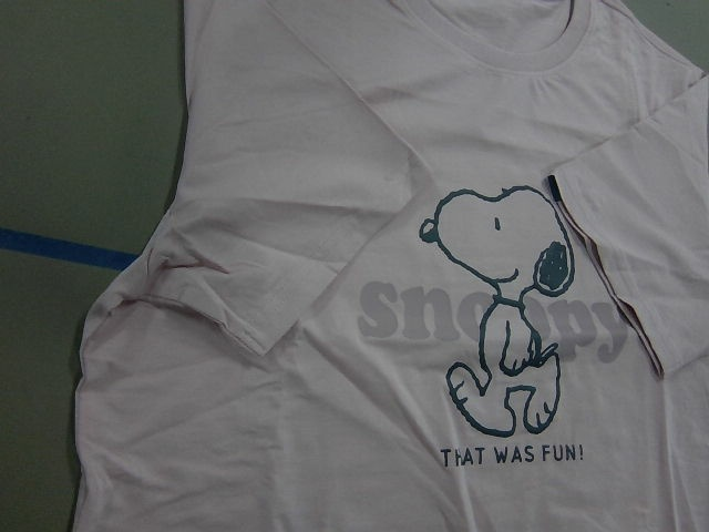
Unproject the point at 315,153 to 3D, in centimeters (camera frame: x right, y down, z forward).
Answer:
(-2.5, -7.2, 32.0)

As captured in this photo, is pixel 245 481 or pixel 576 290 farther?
pixel 576 290

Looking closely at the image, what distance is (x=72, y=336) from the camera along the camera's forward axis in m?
0.260

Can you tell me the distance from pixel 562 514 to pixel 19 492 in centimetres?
31.0

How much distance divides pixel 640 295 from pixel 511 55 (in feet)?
0.670

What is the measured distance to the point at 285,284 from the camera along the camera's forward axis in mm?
295

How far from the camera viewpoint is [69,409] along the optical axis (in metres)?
0.253

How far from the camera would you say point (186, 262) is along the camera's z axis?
28.0cm

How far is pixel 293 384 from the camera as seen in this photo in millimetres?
289

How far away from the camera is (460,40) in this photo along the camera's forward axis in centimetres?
37.5

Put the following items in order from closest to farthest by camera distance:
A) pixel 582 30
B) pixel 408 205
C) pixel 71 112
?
pixel 71 112, pixel 408 205, pixel 582 30

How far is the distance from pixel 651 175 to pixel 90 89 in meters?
0.406

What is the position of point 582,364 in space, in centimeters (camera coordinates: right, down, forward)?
(15.8, 6.6, 35.8)

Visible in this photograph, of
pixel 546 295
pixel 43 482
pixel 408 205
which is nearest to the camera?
pixel 43 482

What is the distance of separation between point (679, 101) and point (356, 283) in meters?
0.343

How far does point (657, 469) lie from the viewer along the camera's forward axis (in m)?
0.363

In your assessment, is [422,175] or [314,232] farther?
[422,175]

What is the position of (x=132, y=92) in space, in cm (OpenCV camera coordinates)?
(-12.6, -10.0, 29.2)

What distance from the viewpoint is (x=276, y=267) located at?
296 millimetres

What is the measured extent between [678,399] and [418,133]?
0.275 m

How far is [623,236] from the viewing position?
38.9 centimetres

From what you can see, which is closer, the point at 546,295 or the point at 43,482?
the point at 43,482
